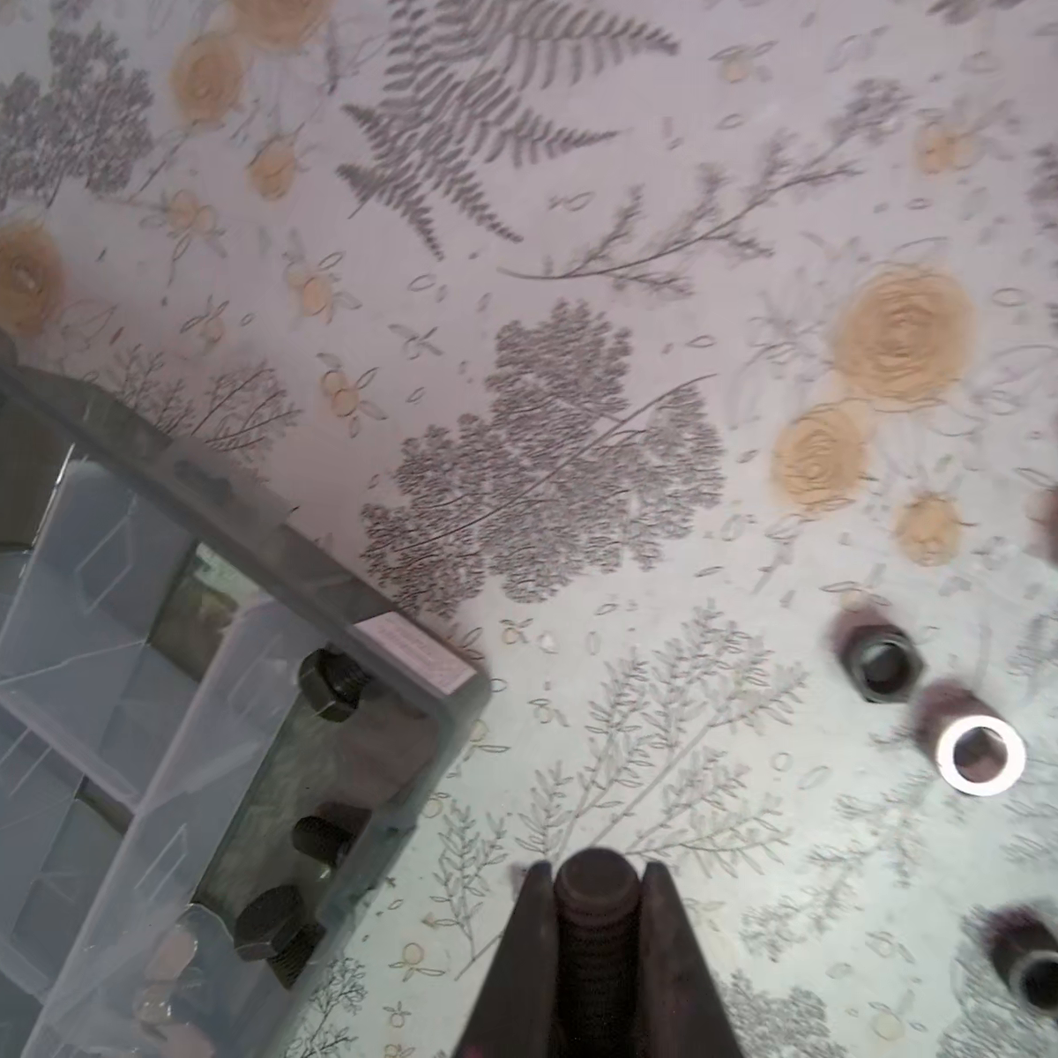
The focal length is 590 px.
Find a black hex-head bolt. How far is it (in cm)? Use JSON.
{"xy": [881, 659], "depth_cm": 18.3}
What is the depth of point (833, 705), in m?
0.191
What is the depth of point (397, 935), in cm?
22.5
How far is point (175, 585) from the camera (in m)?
0.228
